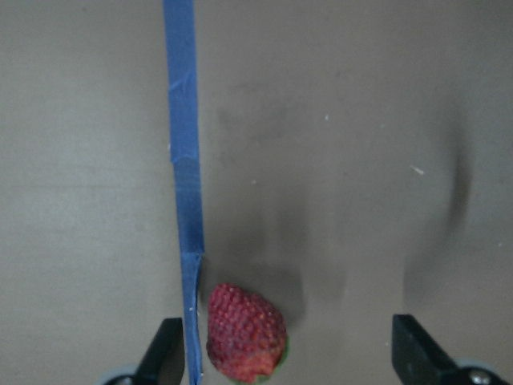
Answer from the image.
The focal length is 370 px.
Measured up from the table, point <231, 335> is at 2.0 cm.
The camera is 13.8 cm above the table.
